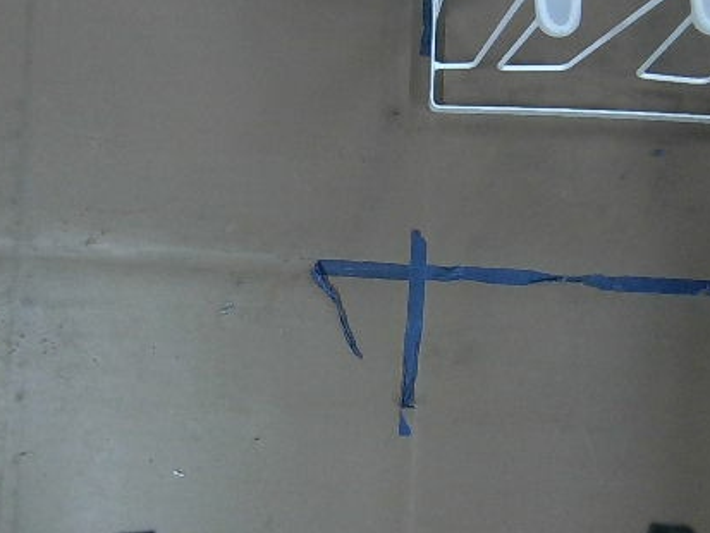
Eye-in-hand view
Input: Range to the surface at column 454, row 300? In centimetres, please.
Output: 49.7 cm
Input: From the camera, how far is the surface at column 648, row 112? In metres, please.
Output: 0.497 m
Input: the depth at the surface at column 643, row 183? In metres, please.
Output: 0.496 m
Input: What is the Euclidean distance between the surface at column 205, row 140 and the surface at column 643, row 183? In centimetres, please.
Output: 27.3 cm
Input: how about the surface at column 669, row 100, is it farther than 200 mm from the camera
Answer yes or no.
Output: Yes
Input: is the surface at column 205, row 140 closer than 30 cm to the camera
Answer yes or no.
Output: No
